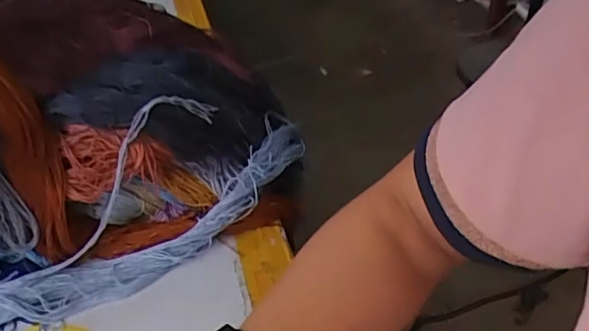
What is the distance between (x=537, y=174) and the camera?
0.247 metres

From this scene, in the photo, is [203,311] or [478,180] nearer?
[478,180]

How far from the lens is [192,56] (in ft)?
1.732

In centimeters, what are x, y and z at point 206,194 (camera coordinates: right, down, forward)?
(-8.0, 2.6, 49.5)

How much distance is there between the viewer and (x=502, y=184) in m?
0.260

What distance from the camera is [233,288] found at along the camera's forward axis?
45.5 cm

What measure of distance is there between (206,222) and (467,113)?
0.258 m

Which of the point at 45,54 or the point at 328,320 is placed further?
the point at 45,54

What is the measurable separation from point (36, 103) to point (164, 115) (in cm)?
9.8

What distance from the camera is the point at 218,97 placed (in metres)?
0.488

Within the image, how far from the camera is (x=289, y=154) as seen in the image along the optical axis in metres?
0.524

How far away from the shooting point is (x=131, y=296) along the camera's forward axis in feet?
1.477

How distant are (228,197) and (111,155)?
0.104 meters

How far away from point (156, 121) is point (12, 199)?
13.0cm

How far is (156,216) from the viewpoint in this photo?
505mm

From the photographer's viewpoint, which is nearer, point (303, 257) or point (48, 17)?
point (303, 257)

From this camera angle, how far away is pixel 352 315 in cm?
31.9

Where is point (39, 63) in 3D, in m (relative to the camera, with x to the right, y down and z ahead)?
(-0.206, -0.082, 0.448)

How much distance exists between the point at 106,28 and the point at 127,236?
19.5cm

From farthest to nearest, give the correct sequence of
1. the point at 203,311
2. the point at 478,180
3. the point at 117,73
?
the point at 117,73, the point at 203,311, the point at 478,180

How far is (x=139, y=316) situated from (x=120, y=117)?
0.527 ft

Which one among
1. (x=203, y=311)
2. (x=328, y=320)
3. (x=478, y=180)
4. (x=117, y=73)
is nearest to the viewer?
(x=478, y=180)

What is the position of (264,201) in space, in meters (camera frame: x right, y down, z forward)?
(-0.027, 0.033, 0.501)
